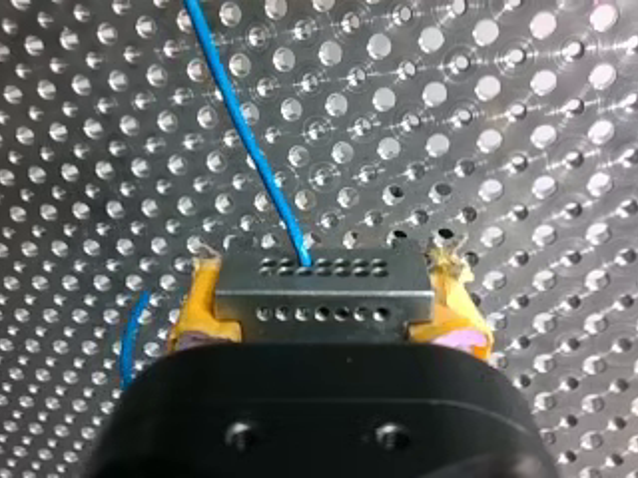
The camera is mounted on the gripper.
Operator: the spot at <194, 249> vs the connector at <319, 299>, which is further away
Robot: The spot at <194, 249>.
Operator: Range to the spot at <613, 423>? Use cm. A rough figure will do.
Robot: 29 cm.
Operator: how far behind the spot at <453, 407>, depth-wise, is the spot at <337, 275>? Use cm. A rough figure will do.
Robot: 5 cm.
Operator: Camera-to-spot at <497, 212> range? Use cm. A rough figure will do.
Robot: 27 cm.
